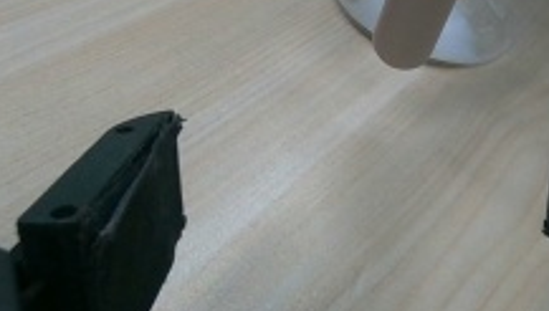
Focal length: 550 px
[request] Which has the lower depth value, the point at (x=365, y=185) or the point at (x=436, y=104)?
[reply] point at (x=365, y=185)
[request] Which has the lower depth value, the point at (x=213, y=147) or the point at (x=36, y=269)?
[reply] point at (x=36, y=269)
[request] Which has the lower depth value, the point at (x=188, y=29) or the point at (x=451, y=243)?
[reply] point at (x=451, y=243)
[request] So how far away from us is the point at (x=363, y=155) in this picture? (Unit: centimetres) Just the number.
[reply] 16.1
